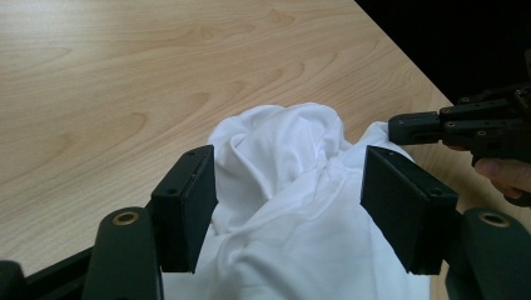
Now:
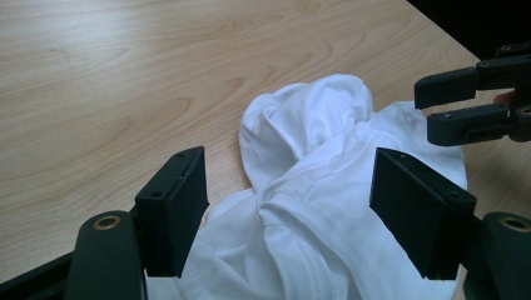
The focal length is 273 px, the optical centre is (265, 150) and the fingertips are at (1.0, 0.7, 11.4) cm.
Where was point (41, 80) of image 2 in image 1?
out of view
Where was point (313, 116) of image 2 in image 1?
[285, 150]
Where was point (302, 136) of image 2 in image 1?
[272, 171]
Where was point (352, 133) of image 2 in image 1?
[325, 169]
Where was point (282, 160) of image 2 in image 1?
[249, 195]
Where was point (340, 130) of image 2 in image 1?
[312, 166]
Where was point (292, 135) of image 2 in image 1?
[261, 169]
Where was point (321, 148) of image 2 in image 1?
[292, 186]
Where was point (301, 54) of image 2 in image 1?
[272, 70]
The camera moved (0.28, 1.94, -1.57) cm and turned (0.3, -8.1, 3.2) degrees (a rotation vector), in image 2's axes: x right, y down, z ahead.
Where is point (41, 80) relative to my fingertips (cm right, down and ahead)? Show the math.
In image 1: out of view, so can't triangulate
Estimated depth ≈ 17.4 cm
Right of the camera = (x - centre x) · depth / focal length = (41 - 265) · 17.4 / 273 = -14.3 cm
Down from the camera = (y - centre y) · depth / focal length = (80 - 150) · 17.4 / 273 = -4.5 cm
From the fingertips = (right, down, depth) - fingertips = (-14.3, -4.5, 17.4) - (1.0, 0.7, 11.4) = (-15.3, -5.2, 6.0) cm
If I closed now, would that point be between the fingertips? no
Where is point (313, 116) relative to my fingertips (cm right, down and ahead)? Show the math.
In image 1: (285, 150)
Lens distortion: small
With the camera's turn undone = (285, 150) rotated by (-0.3, 8.1, -3.2) degrees = (324, 149)
Disparity in y = 149 - 116 = 33 px
Pixels from centre = 149 - 150 = -1 px
Depth = (focal length · move down - pixels from centre · move ahead) / disparity = (273 · 1.94 - (-1) · (-1.57)) / 33 = (529.62 - 1.57) / 33 = 528.05 / 33 = 16.0 cm
Right of the camera = (x - centre x) · depth / focal length = (313 - 265) · 16.0 / 273 = 2.8 cm
Down from the camera = (y - centre y) · depth / focal length = (116 - 150) · 16.0 / 273 = -2.0 cm
From the fingertips = (right, down, depth) - fingertips = (2.8, -2.0, 16.0) - (1.0, 0.7, 11.4) = (1.8, -2.7, 4.6) cm
If I closed now, would that point be between the fingertips? no
